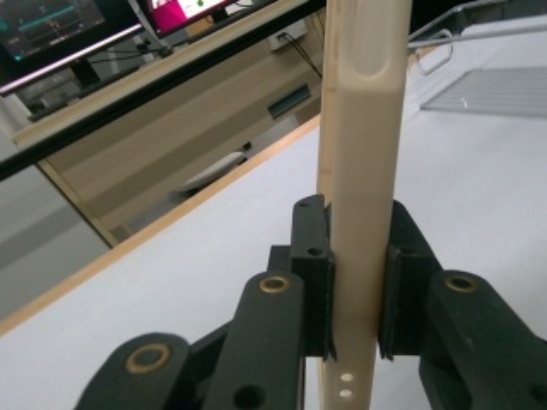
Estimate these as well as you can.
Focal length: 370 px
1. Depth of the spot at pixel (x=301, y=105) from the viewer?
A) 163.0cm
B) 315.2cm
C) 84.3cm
A) 163.0cm
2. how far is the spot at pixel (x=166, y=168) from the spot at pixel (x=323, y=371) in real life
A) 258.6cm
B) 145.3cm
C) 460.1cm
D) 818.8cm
B) 145.3cm
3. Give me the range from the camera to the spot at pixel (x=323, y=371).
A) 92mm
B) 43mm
A) 92mm
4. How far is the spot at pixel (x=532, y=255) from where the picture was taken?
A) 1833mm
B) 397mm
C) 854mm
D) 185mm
D) 185mm
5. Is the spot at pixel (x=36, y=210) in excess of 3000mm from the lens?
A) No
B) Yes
A) No
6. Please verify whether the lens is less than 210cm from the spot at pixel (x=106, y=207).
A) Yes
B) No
A) Yes
